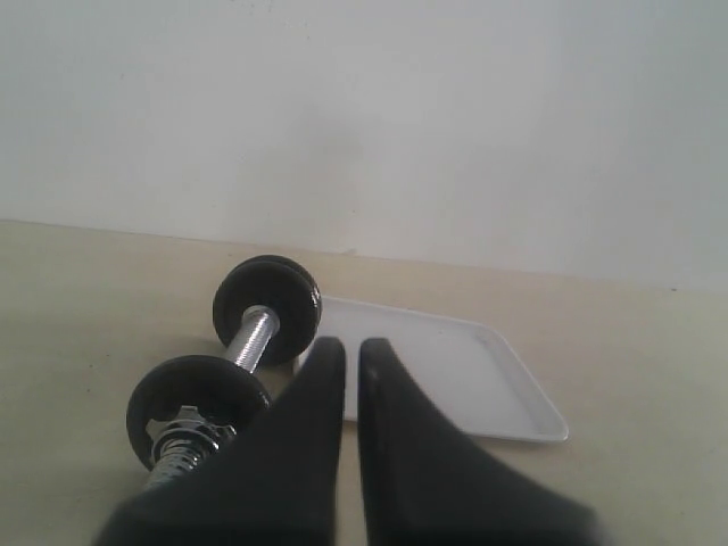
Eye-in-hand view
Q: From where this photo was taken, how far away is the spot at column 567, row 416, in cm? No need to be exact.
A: ~56cm
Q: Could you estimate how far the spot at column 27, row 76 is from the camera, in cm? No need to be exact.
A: ~56cm
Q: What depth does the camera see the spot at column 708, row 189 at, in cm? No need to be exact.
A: ~96cm
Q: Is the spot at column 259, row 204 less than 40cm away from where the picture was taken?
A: Nope
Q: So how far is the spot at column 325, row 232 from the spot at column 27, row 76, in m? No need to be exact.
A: ~0.38m
